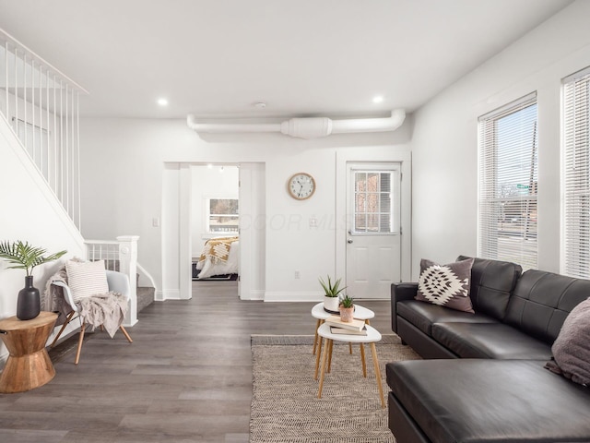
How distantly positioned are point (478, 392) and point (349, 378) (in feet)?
3.75

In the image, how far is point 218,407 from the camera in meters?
1.99

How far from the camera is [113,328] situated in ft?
9.02

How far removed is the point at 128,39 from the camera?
258cm

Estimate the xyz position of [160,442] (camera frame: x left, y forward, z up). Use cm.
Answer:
(70, 168, -116)

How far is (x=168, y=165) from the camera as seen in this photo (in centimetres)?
465

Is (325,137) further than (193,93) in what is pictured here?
Yes

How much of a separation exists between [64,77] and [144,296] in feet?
8.41

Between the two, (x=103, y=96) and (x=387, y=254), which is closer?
(x=103, y=96)

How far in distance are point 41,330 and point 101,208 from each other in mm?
2724

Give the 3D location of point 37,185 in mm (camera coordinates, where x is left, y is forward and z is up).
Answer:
(2274, 2818, 313)

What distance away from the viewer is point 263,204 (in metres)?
4.68

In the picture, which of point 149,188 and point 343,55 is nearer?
point 343,55

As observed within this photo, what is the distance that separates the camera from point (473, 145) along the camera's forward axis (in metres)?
3.19

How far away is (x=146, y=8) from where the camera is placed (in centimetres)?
221

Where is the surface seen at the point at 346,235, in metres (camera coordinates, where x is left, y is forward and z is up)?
(-0.73, 4.58, -0.20)

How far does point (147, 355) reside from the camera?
2.72 m

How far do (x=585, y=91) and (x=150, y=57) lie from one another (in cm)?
337

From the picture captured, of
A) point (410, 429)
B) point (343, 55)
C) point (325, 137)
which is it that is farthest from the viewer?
point (325, 137)

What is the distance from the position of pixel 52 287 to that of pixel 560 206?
4046 millimetres

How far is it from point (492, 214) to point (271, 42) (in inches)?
99.1

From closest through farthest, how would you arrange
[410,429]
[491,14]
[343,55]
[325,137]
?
[410,429], [491,14], [343,55], [325,137]

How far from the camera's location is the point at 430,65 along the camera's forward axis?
3.06 m
